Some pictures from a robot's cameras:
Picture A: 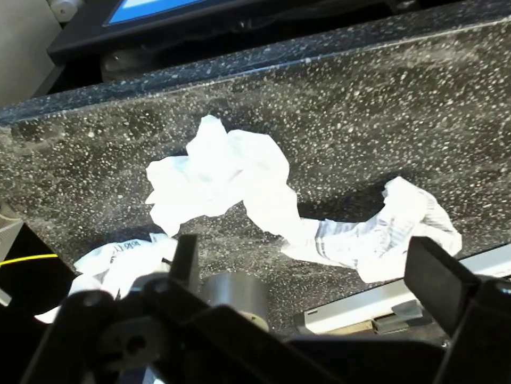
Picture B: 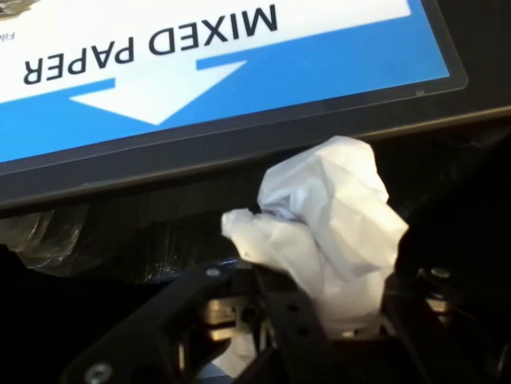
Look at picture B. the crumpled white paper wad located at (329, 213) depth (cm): 12.1
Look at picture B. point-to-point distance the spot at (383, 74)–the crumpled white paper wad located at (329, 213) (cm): 10.2
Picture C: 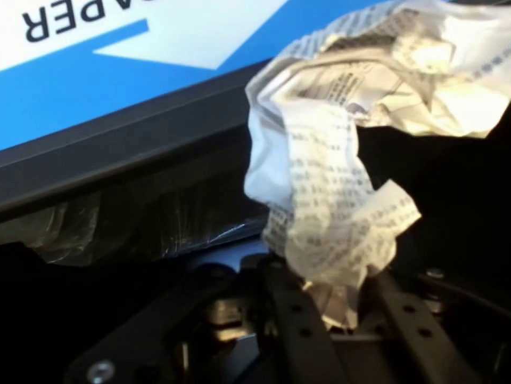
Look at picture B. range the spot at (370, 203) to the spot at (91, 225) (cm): 34.2
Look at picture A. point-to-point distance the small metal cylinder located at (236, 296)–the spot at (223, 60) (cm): 26.5
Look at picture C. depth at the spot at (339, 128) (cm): 12.6
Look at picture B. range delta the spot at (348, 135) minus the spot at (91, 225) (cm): -21.1
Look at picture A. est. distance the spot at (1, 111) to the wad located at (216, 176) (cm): 19.3
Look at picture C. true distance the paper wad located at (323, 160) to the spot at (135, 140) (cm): 8.0
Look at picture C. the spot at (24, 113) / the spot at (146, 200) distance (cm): 34.8
